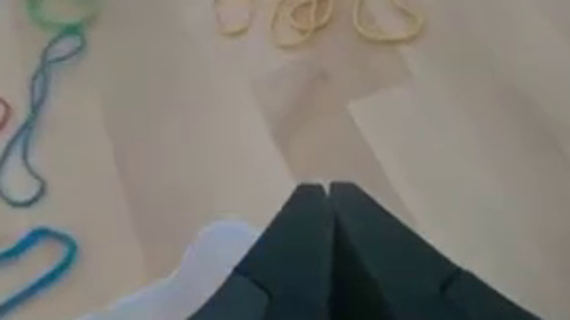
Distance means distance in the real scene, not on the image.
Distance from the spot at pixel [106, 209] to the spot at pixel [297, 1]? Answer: I get 0.198 m.
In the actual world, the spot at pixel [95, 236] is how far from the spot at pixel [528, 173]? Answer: Somewhere around 0.240 m.
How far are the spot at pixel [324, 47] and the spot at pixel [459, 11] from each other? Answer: roughly 0.092 m
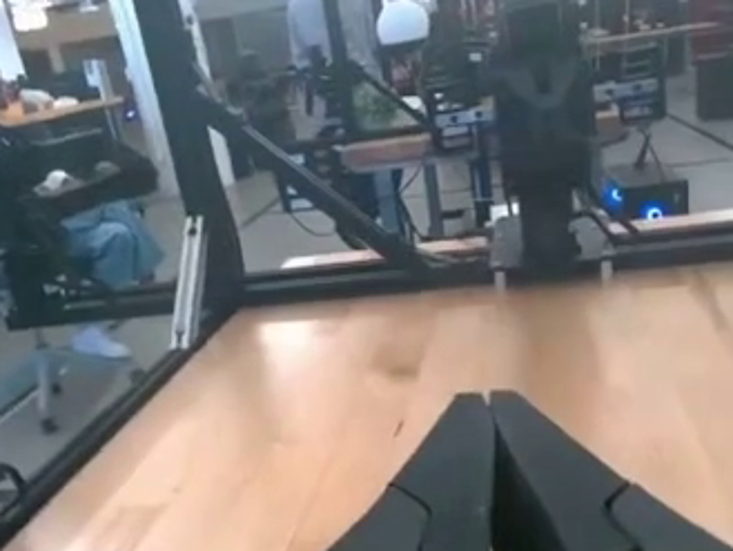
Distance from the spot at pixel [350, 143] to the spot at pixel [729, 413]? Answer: I get 1.749 m.
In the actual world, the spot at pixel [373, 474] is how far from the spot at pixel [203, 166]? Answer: Somewhere around 0.443 m.
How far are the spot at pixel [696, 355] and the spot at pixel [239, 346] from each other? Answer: roughly 0.411 m
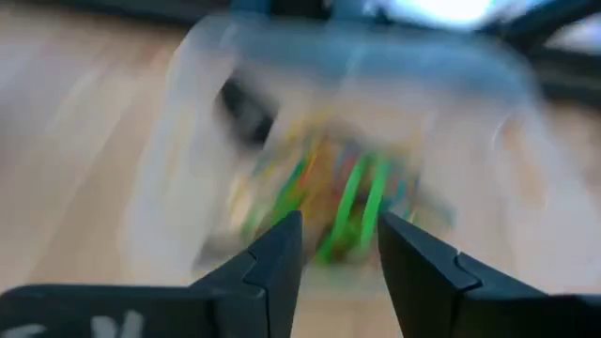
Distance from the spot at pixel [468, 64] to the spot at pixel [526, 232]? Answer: I get 0.140 m.
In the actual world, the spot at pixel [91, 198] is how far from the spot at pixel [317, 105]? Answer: Somewhere around 0.177 m.
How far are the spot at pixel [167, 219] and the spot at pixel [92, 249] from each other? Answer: roughly 0.045 m
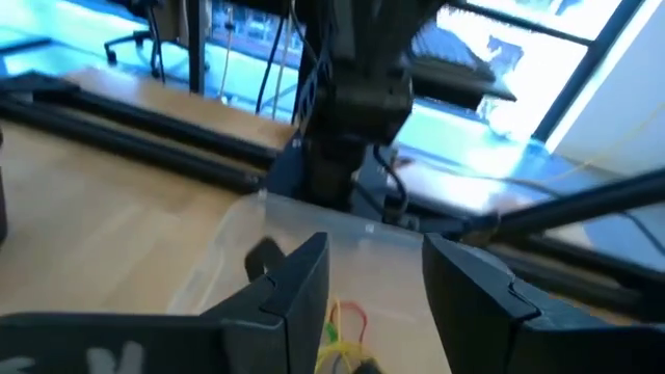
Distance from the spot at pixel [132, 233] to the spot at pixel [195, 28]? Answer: I get 1.720 m.
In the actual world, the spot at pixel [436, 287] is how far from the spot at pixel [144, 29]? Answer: Somewhere around 3.368 m.
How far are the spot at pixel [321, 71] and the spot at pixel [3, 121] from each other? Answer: roughly 0.352 m
